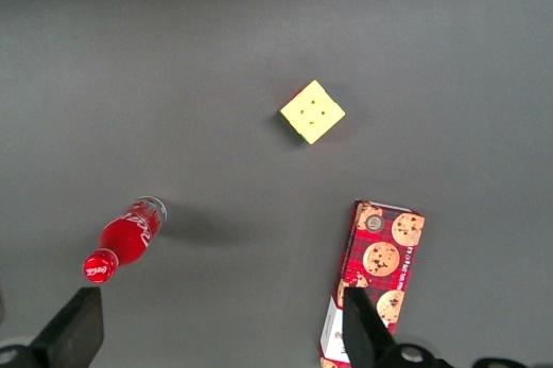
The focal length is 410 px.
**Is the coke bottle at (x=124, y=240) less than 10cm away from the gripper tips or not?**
no

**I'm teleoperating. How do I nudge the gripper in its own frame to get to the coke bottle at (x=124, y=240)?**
12.1cm left, 7.6cm down, 27.9cm forward

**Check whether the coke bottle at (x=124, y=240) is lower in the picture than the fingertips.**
no

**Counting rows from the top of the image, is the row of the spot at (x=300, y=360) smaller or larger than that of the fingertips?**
larger

